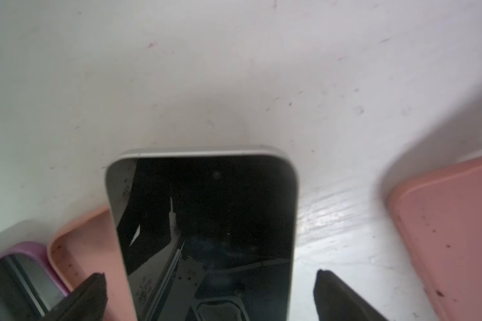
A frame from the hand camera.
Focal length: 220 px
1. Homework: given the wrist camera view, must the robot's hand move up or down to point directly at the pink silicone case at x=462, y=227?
up
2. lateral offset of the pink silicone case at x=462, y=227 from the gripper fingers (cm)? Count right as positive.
12.1
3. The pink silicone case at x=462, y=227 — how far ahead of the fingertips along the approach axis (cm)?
1.8
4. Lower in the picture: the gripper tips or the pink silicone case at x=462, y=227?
the gripper tips
